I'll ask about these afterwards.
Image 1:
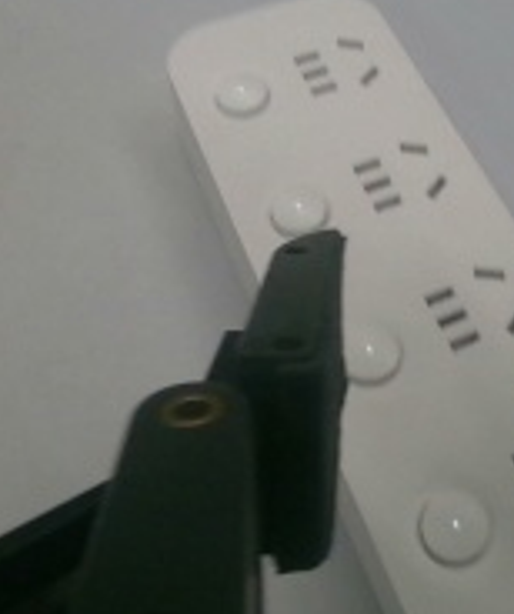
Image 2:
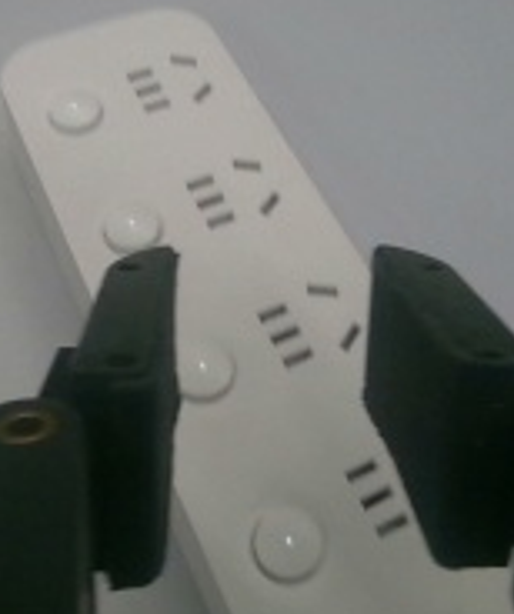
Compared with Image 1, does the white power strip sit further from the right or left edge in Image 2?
right

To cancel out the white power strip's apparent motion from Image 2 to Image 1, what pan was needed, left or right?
right

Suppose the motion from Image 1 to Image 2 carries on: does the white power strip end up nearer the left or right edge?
left

